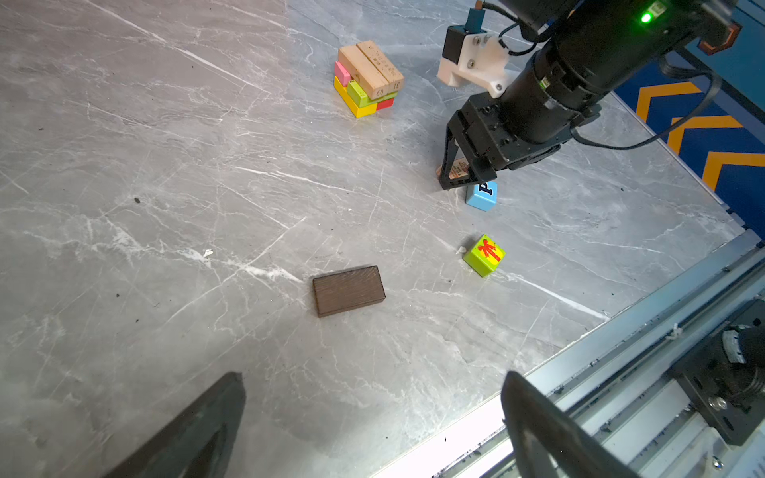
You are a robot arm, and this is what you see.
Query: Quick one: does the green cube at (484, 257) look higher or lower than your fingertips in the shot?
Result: higher
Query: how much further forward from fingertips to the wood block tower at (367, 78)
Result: about 297 millimeters
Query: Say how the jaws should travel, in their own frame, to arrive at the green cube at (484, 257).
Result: 114 millimeters to the right; 54 millimeters down; 168 millimeters forward
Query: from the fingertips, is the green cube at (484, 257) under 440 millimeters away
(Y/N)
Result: Y
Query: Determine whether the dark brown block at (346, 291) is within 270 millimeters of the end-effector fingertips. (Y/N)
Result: Y
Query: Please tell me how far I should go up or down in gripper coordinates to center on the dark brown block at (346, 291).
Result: 58 millimeters down
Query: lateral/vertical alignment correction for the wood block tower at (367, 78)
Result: 2 millimeters to the left; 98 millimeters up
